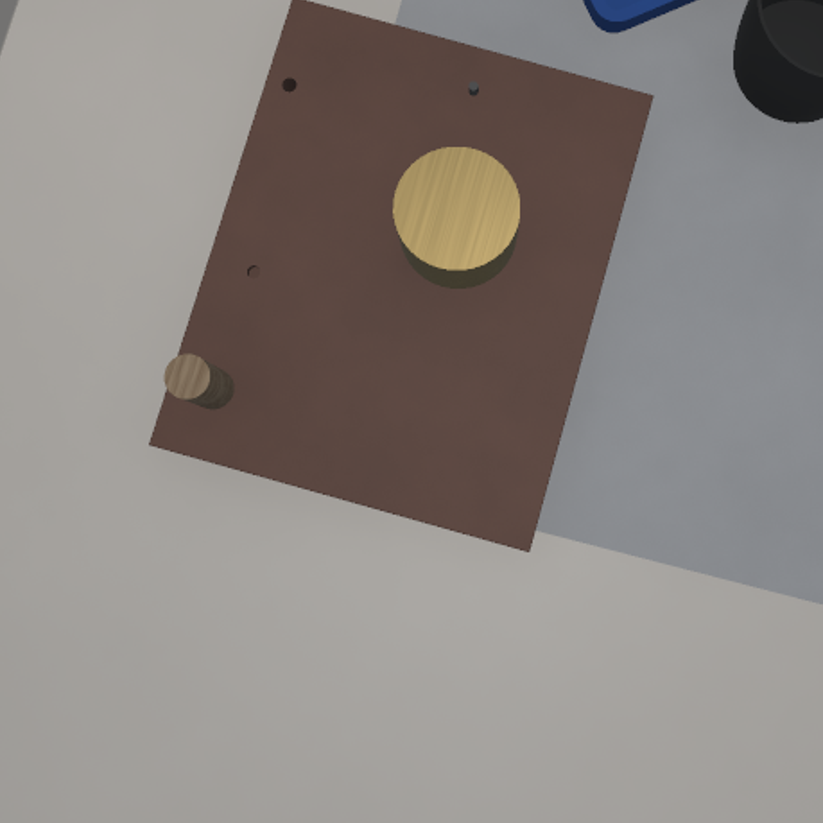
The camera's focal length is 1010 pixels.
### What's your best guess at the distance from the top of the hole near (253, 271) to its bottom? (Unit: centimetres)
approximately 0.3 cm

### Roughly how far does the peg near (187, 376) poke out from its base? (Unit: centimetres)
approximately 4.0 cm

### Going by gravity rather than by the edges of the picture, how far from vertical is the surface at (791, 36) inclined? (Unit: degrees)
approximately 90 deg

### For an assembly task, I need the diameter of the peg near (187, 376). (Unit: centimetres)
approximately 1.8 cm

